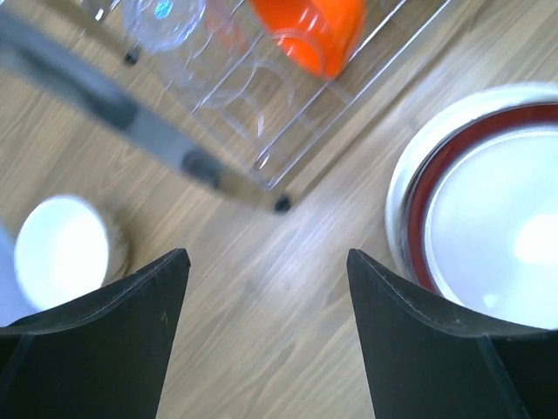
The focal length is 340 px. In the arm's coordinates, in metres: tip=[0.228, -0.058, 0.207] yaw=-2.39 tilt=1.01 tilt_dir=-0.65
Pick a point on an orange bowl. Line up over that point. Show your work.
Orange bowl: pixel (316, 32)
Where the gripper would land: (326, 253)
Error right in the image ≈ 0.006 m (measured in the arm's xy plane; from this camera angle, the point appears left of the landing spot)
Error up in the image ≈ 0.182 m
Image right, in the arm's axes = (cos(yaw), sin(yaw)) = (cos(-2.39), sin(-2.39)) = (-0.731, -0.683)
Image up, in the arm's axes = (-sin(yaw), cos(yaw)) = (0.683, -0.731)
Move = error right * image right + error up * image up = 0.006 * (-0.731, -0.683) + 0.182 * (0.683, -0.731) = (0.120, -0.137) m
Target = tip + move = (0.228, -0.058) + (0.120, -0.137) = (0.348, -0.195) m
Length of the move = sqrt(0.120^2 + (-0.137)^2) = 0.182 m
Lined up before moving (within 0.02 m)? 0.182 >= 0.02, so no
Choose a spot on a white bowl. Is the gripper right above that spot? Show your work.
White bowl: pixel (71, 246)
Where the gripper would land: (326, 253)
Error right in the image ≈ -0.290 m
Error up in the image ≈ 0.009 m
Image right, in the arm's axes = (cos(yaw), sin(yaw)) = (cos(-2.39), sin(-2.39)) = (-0.731, -0.683)
Image up, in the arm's axes = (-sin(yaw), cos(yaw)) = (0.683, -0.731)
Move = error right * image right + error up * image up = -0.290 * (-0.731, -0.683) + 0.009 * (0.683, -0.731) = (0.218, 0.191) m
Target = tip + move = (0.228, -0.058) + (0.218, 0.191) = (0.446, 0.133) m
Length of the move = sqrt(0.218^2 + 0.191^2) = 0.290 m
Lined up (within 0.02 m)? 0.290 >= 0.02, so no
